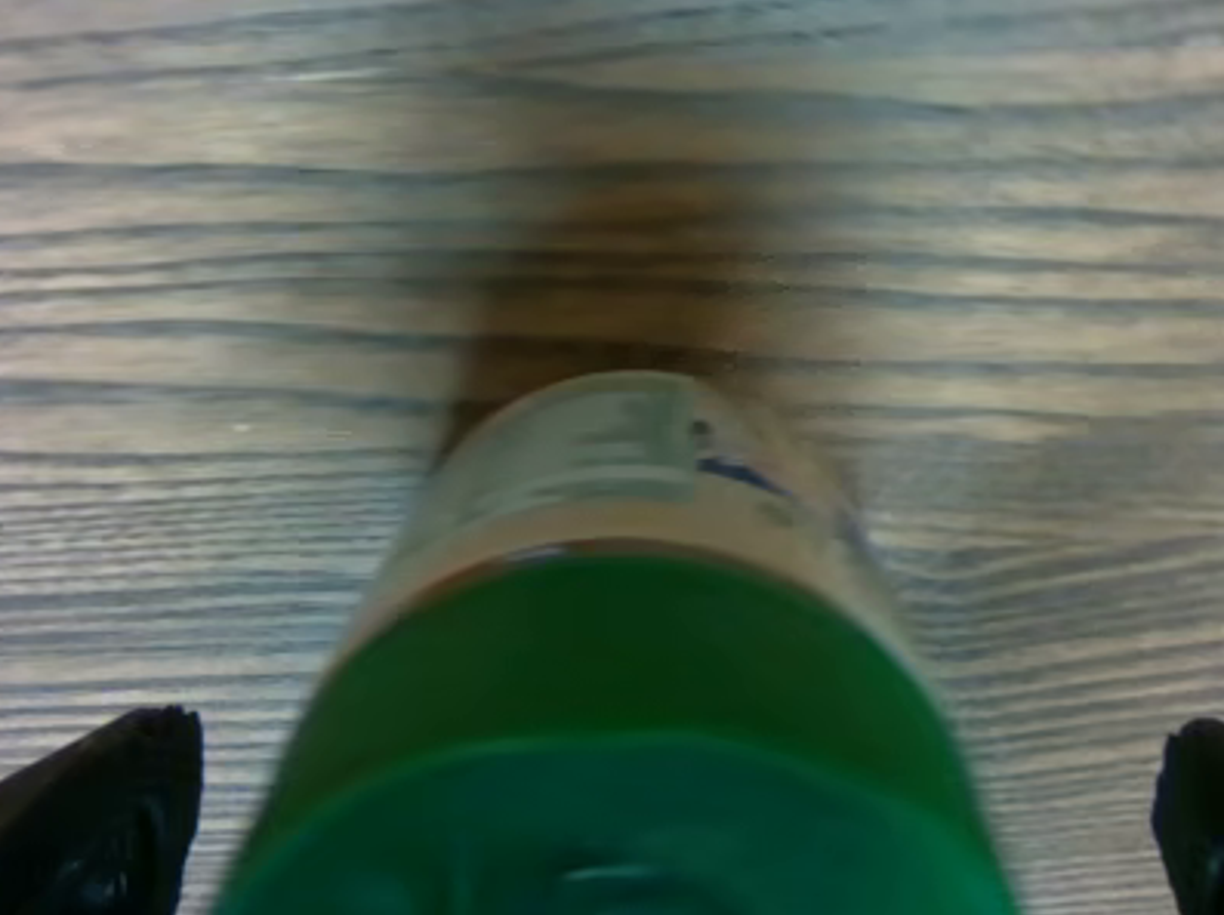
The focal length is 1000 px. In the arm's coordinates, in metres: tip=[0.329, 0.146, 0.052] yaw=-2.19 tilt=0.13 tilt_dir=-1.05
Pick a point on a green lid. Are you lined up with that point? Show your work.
Green lid: at (630, 805)
Spot straight below the gripper: (665, 512)
Error right in the picture ≈ -0.004 m
Error up in the picture ≈ 0.018 m (as if seen from straight overhead; perspective puts the point's pixel below the landing spot)
Picture right, in the arm's axes = (cos(yaw), sin(yaw)) = (cos(-2.19), sin(-2.19)) = (-0.580, -0.814)
Picture up, in the arm's axes = (-sin(yaw), cos(yaw)) = (0.814, -0.580)
Move = error right · picture right + error up · picture up = -0.004 · (-0.580, -0.814) + 0.018 · (0.814, -0.580) = (0.017, -0.007) m
Goal = tip + move = (0.329, 0.146) + (0.017, -0.007) = (0.346, 0.139) m
Length of the move = √(0.017² + (-0.007)²) = 0.018 m
Lined up (within 0.02 m)? 0.018 < 0.02, so yes
